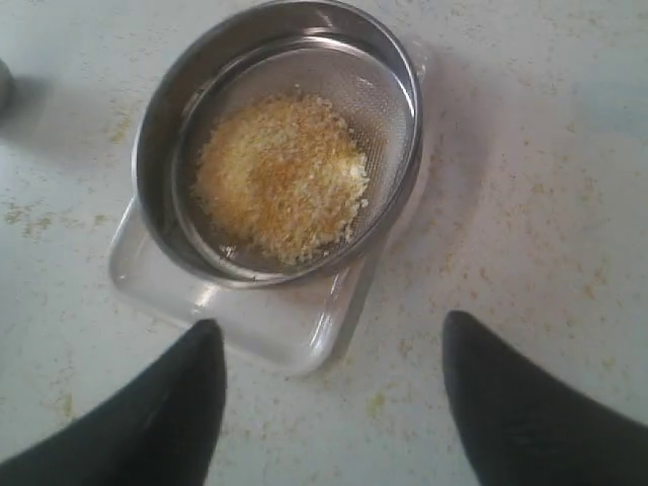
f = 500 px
From the camera's point of view, how much farther is the sieve at [163, 133] than pixel [469, 470]? Reply in plain English.
Approximately 9.9 centimetres.
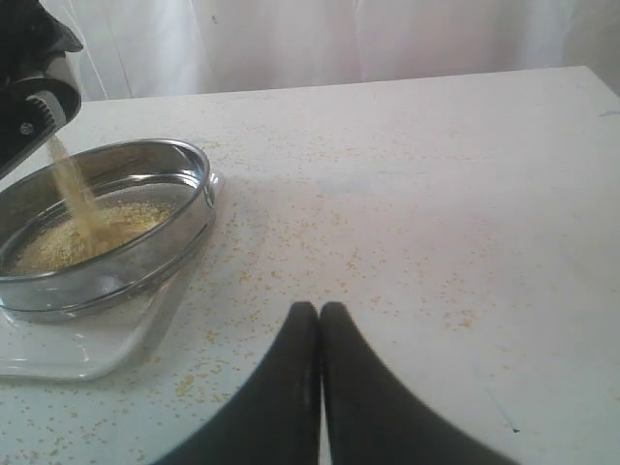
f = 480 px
From the camera's point of view, how much farther is pixel [122, 117] than the sieve at [185, 207]? Reply in plain English.
Approximately 34.7 centimetres.
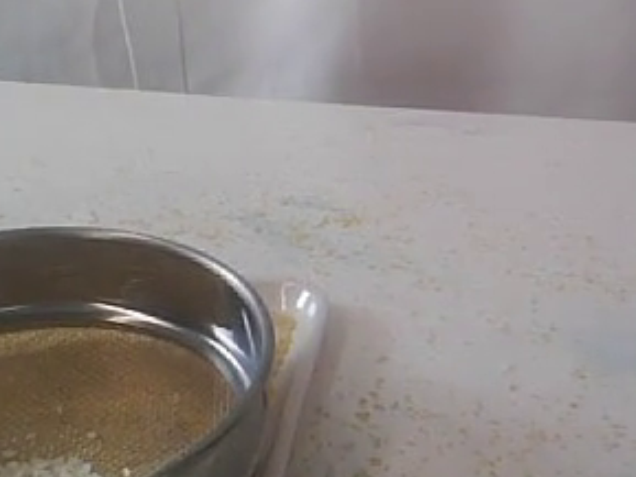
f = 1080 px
From the camera's point of view, how much farther is pixel [91, 205] than pixel [601, 425]? Reply in plain English.
Approximately 23.0 centimetres.
